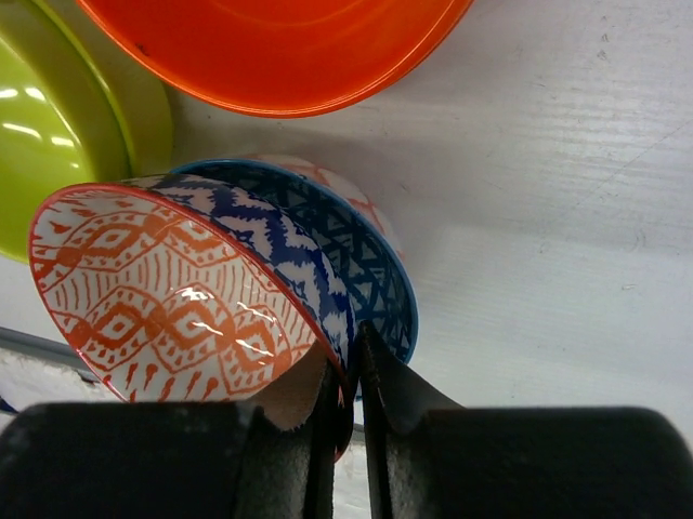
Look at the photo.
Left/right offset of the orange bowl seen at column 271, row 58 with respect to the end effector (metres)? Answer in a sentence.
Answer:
Compared with the fingertips, the orange bowl seen at column 271, row 58 sits off to the side by 0.022 m left.
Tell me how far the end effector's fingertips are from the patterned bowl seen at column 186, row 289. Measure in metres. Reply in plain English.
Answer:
Distance from the fingertips to the patterned bowl seen at column 186, row 289: 0.070 m.
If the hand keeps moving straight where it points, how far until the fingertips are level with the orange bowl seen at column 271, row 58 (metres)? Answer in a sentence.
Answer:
In the gripper's forward direction, the gap from the tips to the orange bowl seen at column 271, row 58 measures 0.040 m.
